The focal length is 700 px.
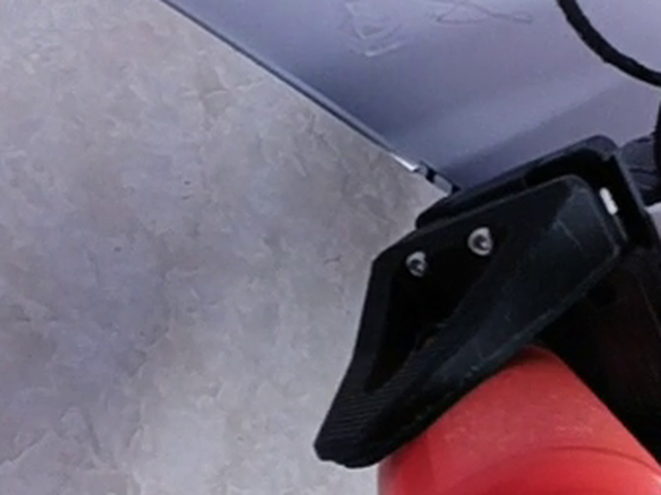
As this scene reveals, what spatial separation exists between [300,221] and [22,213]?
0.20m

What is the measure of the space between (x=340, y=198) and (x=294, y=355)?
6.09 inches

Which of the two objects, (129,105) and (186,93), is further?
(186,93)

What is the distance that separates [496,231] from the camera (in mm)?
152

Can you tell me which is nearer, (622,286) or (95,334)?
(622,286)

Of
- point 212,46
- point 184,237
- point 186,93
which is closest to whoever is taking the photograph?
point 184,237

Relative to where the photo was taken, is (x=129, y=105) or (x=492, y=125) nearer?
(x=129, y=105)

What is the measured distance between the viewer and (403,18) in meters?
0.61

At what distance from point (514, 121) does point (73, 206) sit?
42.7 centimetres

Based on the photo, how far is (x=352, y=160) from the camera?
56.8 cm

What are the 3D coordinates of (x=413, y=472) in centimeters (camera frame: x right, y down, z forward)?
(1.3, 3.8, 11.3)

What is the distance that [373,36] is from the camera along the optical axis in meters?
0.63

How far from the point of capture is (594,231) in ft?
0.47

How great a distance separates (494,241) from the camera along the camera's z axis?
0.15 m

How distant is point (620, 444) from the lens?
9.6 cm

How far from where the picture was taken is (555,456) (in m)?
0.10

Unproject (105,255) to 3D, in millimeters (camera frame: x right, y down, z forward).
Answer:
(-129, 4, 386)

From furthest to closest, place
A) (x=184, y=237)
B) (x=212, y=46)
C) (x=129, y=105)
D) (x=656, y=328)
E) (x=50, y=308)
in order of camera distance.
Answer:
(x=212, y=46) → (x=129, y=105) → (x=184, y=237) → (x=50, y=308) → (x=656, y=328)

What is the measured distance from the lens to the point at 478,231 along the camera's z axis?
0.16 m

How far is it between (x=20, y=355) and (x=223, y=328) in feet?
0.40

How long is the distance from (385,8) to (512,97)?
0.15m

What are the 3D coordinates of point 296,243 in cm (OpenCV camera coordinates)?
(-2.3, -0.3, 47.7)

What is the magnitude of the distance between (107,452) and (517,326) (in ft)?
0.83
